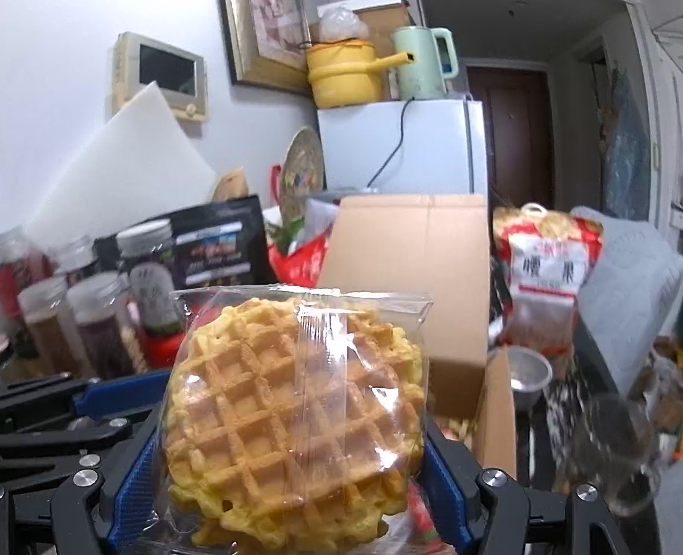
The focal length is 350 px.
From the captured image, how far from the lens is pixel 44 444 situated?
7.1cm

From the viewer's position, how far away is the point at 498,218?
0.476 metres

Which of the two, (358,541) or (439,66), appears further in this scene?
(439,66)

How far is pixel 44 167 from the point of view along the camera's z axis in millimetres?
332

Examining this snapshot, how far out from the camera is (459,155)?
0.955 metres

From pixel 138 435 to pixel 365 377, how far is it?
67 mm

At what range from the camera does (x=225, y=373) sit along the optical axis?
0.097 metres

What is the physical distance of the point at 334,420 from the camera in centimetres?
8.5

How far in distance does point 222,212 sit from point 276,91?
2.299 feet

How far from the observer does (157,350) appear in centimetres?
32.8

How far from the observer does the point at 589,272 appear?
40.8 centimetres

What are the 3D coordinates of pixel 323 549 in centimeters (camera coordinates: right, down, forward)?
(-0.2, 6.9, 7.0)

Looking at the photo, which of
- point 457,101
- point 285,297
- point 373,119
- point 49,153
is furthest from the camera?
point 373,119

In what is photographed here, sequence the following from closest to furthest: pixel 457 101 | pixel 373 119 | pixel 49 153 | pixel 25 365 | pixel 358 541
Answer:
pixel 358 541, pixel 25 365, pixel 49 153, pixel 457 101, pixel 373 119

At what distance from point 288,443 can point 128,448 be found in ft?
0.143

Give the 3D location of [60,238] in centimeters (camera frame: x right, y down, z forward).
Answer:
(-36.3, -6.1, 34.9)

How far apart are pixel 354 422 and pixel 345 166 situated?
1.060 meters

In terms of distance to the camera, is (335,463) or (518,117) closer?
(335,463)

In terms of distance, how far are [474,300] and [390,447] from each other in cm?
35.7

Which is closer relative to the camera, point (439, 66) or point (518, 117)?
point (439, 66)

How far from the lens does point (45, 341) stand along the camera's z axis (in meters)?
0.255

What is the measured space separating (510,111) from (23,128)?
12.930ft

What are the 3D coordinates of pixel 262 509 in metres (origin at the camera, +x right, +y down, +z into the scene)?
(-0.018, 0.056, 0.070)
